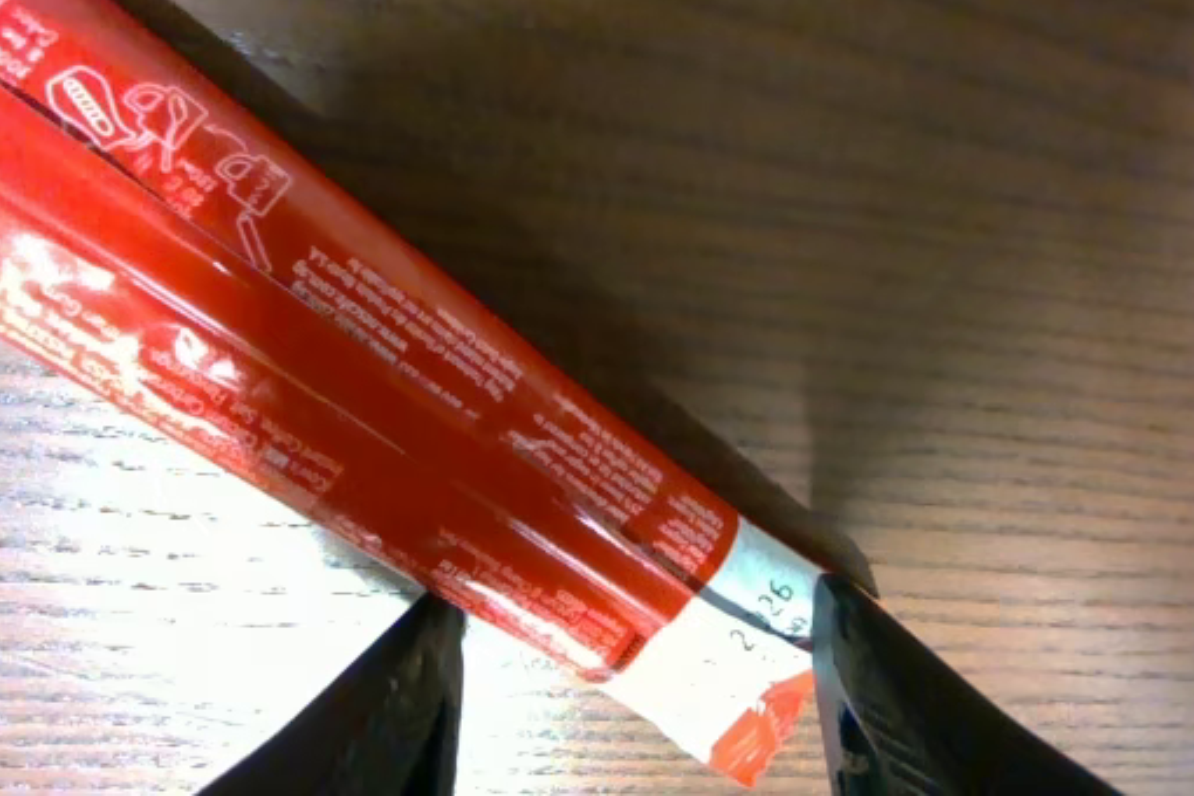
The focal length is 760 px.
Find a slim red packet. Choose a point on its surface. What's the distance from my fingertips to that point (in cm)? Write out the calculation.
Where the fingertips would meet: at (616, 650), depth ≈ 9.5 cm
Slim red packet: at (106, 218), depth ≈ 6.6 cm
Forward = object depth − fingertip depth = 6.6 − 9.5 = -2.9 cm
Right of the fingertips ≈ -4.4 cm
Down from the fingertips ≈ -4.8 cm
Total distance = √(forward² + right² + down²) = √((-2.9)² + (-4.4)² + (-4.8)²) = 7.1 cm
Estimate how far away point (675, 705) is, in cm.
9.8
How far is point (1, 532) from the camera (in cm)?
8.5
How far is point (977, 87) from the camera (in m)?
0.08
